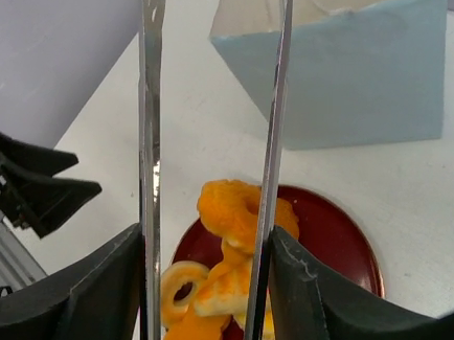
Query: Closer to the jaws, the pale blue paper bag at 366,71 or is it the plate at 334,239?
A. the pale blue paper bag B. the plate
Result: A
